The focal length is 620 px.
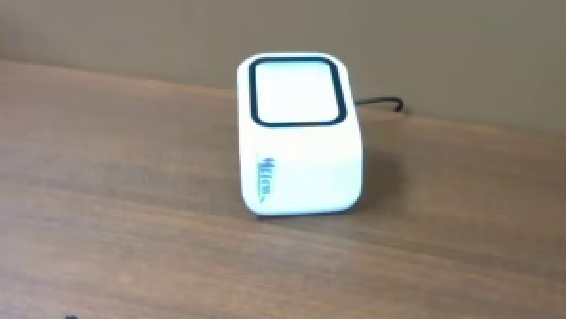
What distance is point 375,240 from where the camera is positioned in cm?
43.7

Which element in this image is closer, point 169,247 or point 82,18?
point 169,247

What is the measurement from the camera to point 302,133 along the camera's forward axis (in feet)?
1.48

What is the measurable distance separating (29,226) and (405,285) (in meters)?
0.27

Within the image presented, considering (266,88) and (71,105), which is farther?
(71,105)

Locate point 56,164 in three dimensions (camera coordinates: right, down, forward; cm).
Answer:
(-18.3, 0.3, 54.7)

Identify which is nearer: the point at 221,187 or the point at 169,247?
the point at 169,247

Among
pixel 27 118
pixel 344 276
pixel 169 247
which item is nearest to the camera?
pixel 344 276

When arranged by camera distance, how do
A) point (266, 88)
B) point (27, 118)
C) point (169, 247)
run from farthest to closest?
point (27, 118) > point (266, 88) > point (169, 247)

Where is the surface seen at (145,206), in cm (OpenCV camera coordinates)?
(-10.0, 3.4, 48.5)

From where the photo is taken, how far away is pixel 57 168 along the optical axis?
54.3 cm

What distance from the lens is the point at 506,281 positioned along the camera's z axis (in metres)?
0.39

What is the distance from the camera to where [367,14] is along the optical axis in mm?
601

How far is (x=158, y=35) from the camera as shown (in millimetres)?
698

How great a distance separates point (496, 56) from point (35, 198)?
16.43 inches

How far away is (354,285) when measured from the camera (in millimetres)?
395

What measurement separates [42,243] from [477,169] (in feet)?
1.11

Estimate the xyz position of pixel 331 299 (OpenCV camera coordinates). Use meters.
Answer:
(0.031, 0.086, 0.385)

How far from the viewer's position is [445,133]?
0.58 metres

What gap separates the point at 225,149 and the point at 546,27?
0.32 m

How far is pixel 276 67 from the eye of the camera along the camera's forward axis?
500 mm

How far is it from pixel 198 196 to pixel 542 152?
1.021 feet

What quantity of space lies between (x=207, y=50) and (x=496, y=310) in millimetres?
435
